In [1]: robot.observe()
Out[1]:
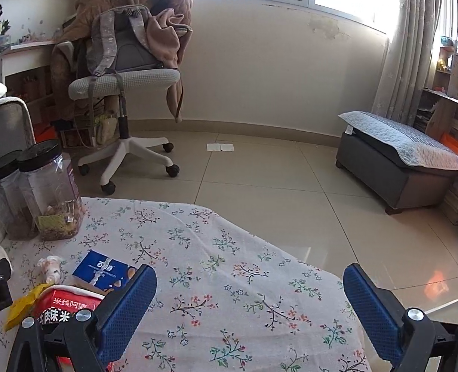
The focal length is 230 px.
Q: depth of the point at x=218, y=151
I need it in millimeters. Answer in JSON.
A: {"answer_mm": 1374}
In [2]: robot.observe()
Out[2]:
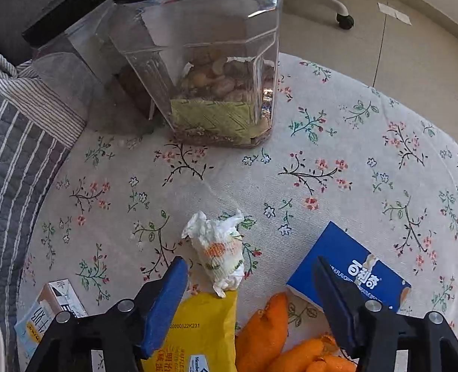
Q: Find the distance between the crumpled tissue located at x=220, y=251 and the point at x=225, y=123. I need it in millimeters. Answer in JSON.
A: {"answer_mm": 94}
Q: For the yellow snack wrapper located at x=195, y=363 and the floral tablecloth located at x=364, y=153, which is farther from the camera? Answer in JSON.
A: {"answer": "floral tablecloth"}
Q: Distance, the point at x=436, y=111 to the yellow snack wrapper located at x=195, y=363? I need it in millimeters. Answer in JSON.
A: {"answer_mm": 817}
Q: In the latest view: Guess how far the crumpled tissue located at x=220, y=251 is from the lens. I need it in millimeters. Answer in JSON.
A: {"answer_mm": 146}
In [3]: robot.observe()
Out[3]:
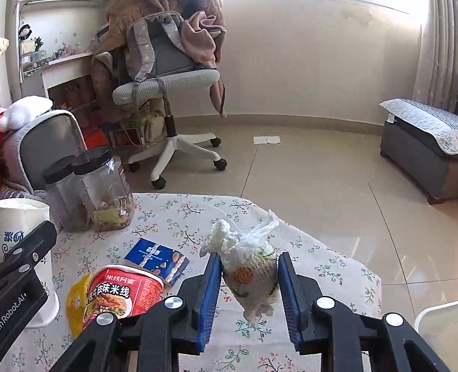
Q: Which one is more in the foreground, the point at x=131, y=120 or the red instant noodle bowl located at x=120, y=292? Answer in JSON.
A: {"answer": "red instant noodle bowl located at x=120, y=292"}
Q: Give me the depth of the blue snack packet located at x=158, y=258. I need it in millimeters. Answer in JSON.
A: {"answer_mm": 346}
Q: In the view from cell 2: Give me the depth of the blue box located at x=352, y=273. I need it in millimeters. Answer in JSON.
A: {"answer_mm": 134}
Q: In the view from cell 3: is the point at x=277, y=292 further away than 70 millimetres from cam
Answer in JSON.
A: {"answer": true}
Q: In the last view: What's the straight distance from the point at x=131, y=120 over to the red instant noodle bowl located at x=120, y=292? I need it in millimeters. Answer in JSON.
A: {"answer_mm": 1528}
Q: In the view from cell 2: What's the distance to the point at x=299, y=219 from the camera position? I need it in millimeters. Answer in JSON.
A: {"answer_mm": 169}
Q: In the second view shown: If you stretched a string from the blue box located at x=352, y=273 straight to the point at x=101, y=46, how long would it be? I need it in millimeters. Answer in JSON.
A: {"answer_mm": 232}
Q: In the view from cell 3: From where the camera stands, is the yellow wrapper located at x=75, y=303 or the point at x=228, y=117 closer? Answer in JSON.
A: {"answer": "yellow wrapper located at x=75, y=303"}
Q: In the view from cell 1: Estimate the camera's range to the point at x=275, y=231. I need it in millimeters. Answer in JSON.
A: {"answer_mm": 786}
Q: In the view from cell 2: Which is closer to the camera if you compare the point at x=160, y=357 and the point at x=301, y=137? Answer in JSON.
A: {"answer": "point at x=160, y=357"}
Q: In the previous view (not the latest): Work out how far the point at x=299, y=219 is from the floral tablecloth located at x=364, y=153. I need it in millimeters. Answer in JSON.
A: {"answer_mm": 86}
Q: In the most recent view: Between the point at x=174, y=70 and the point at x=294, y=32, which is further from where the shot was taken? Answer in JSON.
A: {"answer": "point at x=294, y=32"}
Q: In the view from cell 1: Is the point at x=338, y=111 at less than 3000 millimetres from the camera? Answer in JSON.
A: {"answer": true}
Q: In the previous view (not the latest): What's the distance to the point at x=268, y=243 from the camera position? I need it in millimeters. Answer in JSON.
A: {"answer_mm": 166}
